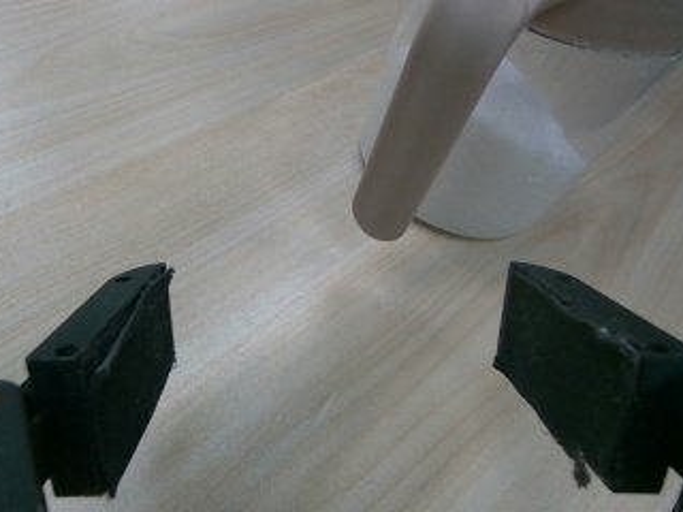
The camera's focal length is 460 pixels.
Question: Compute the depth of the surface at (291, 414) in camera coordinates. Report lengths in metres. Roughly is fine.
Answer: Estimated at 0.12 metres.

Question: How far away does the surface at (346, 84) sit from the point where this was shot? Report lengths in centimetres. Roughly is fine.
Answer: Estimated at 21 centimetres.

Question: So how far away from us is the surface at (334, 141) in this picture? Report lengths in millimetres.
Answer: Roughly 187 millimetres from the viewpoint.

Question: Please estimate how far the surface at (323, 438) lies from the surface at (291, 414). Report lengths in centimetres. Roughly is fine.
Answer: Around 1 centimetre.

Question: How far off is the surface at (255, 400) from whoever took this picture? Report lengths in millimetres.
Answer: Approximately 123 millimetres.

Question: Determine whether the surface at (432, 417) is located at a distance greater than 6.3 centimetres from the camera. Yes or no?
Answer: yes

